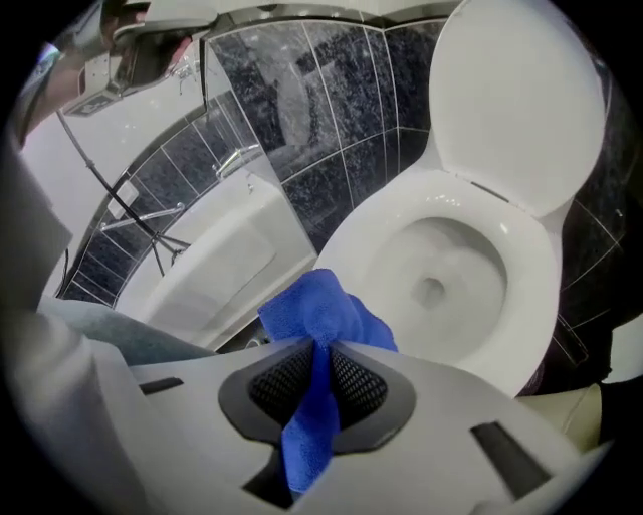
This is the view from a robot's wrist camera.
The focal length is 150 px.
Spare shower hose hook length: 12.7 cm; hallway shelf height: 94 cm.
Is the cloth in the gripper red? No, the cloth is blue.
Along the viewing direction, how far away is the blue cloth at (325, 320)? About 0.107 meters
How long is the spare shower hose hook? The spare shower hose hook is 12.7 cm long.
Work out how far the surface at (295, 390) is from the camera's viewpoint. About 0.083 meters
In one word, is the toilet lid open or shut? Open
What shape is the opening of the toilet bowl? Roughly oval
